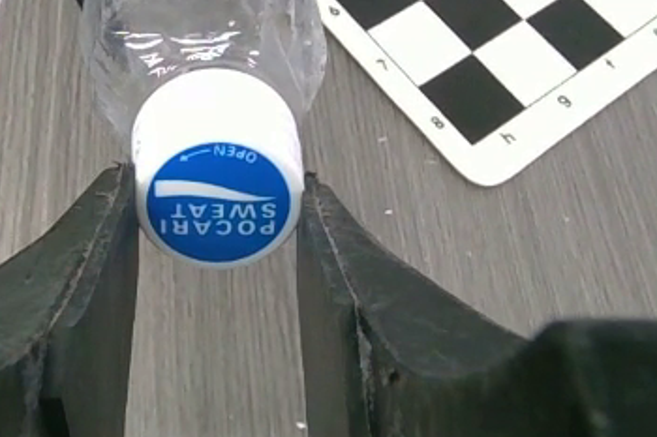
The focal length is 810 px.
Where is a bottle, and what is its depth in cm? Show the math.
Position in the image: (199, 6)
Edge pixels: (82, 27), (324, 70)
Apparent size = √((324 - 82)² + (70 - 27)²) = 246 px
True size ≈ 5.4 cm
Distance from the camera = focal length · true size / apparent size = 810 · 5.4 / 246 = 17.8 cm
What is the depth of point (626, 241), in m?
0.346
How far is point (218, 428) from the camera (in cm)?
29.2
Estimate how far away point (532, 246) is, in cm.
34.1
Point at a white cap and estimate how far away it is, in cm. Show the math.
Position in the image: (216, 149)
Edge pixels: (206, 70), (229, 264)
Apparent size = √((229 - 206)² + (264 - 70)²) = 195 px
True size ≈ 3.5 cm
Distance from the camera = focal length · true size / apparent size = 810 · 3.5 / 195 = 14.5 cm
